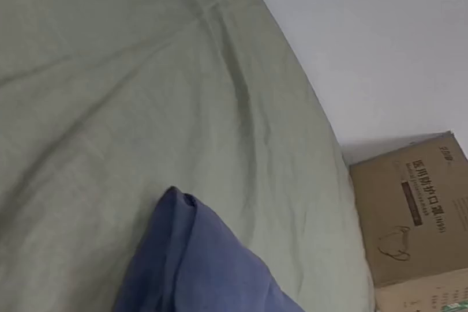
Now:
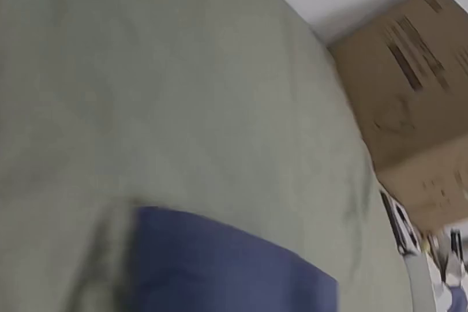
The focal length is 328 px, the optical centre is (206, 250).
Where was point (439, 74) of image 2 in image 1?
[438, 216]
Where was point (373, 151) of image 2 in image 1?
[372, 271]
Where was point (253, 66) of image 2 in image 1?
[328, 194]
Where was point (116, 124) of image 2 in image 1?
[295, 240]
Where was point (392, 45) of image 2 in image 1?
[403, 181]
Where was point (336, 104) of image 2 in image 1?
[355, 226]
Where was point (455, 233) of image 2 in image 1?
out of view
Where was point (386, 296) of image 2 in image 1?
out of view
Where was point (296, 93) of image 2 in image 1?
[342, 218]
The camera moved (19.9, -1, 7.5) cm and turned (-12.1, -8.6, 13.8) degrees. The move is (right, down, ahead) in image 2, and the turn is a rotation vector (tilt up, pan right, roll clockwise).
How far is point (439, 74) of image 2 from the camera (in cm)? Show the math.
In image 1: (438, 216)
Lens distortion: too large to triangulate
Depth by eye ≈ 66.5 cm
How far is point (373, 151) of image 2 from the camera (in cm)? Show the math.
In image 1: (372, 271)
Lens distortion: too large to triangulate
Depth by eye ≈ 79.8 cm
